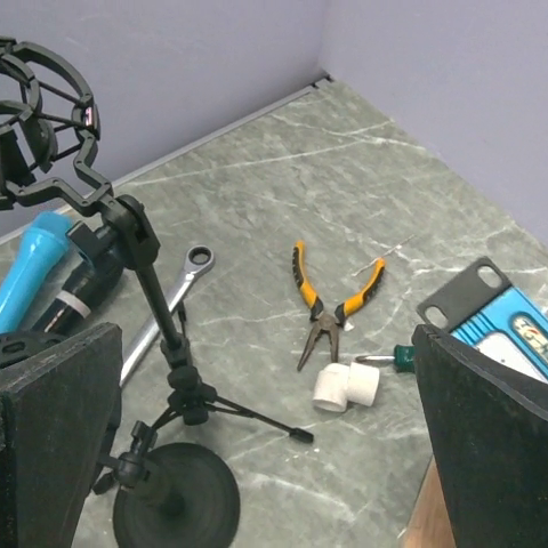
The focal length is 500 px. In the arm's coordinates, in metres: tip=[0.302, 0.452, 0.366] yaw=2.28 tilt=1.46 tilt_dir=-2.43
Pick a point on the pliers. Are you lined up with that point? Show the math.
Pliers: pixel (327, 320)
Spot straight below the gripper: (270, 513)
Error right in the image ~ 0.057 m
Error up in the image ~ 0.187 m
Image right, in the arm's axes = (cos(yaw), sin(yaw)) = (cos(2.28), sin(2.28)) = (-0.651, 0.759)
Image up, in the arm's axes = (-sin(yaw), cos(yaw)) = (-0.759, -0.651)
Move = error right * image right + error up * image up = 0.057 * (-0.651, 0.759) + 0.187 * (-0.759, -0.651) = (-0.179, -0.078) m
Target = tip + move = (0.302, 0.452) + (-0.179, -0.078) = (0.123, 0.374) m
Distance to move = sqrt((-0.179)**2 + (-0.078)**2) = 0.195 m
Lined up (within 0.02 m)? 0.195 >= 0.02, so no
